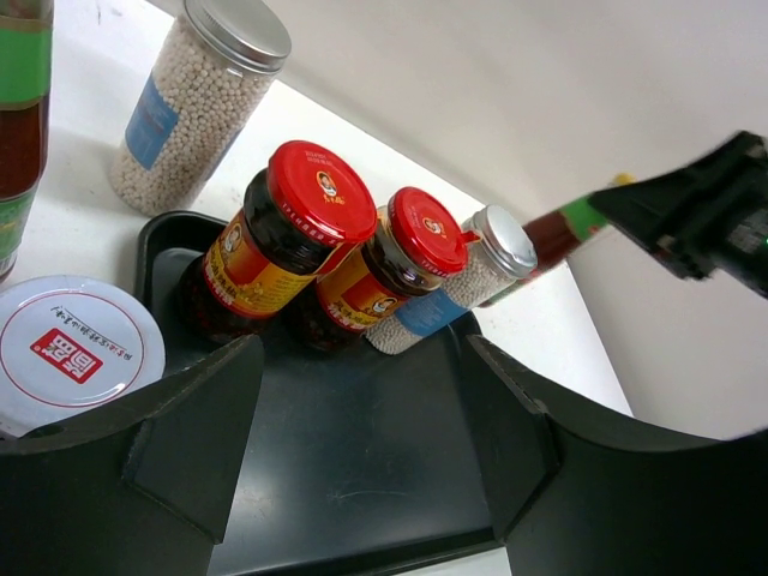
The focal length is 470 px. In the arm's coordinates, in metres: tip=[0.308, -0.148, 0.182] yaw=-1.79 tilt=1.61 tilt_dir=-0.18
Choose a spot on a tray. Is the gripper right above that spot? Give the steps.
Tray: at (358, 483)
Going straight down, the gripper lands at: (159, 492)
Error right in the image ≈ 0.131 m
Error up in the image ≈ 0.037 m
Image right, in the arm's axes = (cos(yaw), sin(yaw)) = (cos(-1.79), sin(-1.79)) = (-0.217, -0.976)
Image up, in the arm's axes = (-sin(yaw), cos(yaw)) = (0.976, -0.217)
Move = error right × image right + error up × image up = 0.131 × (-0.217, -0.976) + 0.037 × (0.976, -0.217) = (0.008, -0.136) m
Target = tip + move = (0.308, -0.148) + (0.008, -0.136) = (0.316, -0.284) m
Length of the move = √(0.008² + (-0.136)²) = 0.136 m
Lined up (within 0.02 m)? 0.136 ≥ 0.02, so no
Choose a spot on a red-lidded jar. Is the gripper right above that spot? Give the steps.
Red-lidded jar: at (307, 213)
Going straight down, the gripper lands at: (159, 492)
Error right in the image ≈ -0.011 m, after correcting for the viewing angle (in raw pixels, the point is right of the landing spot)
Error up in the image ≈ 0.091 m
Image right, in the arm's axes = (cos(yaw), sin(yaw)) = (cos(-1.79), sin(-1.79)) = (-0.217, -0.976)
Image up, in the arm's axes = (-sin(yaw), cos(yaw)) = (0.976, -0.217)
Move = error right × image right + error up × image up = -0.011 × (-0.217, -0.976) + 0.091 × (0.976, -0.217) = (0.091, -0.009) m
Target = tip + move = (0.308, -0.148) + (0.091, -0.009) = (0.399, -0.157) m
Length of the move = √(0.091² + (-0.009)²) = 0.091 m
Lined up (within 0.02 m)? 0.091 ≥ 0.02, so no
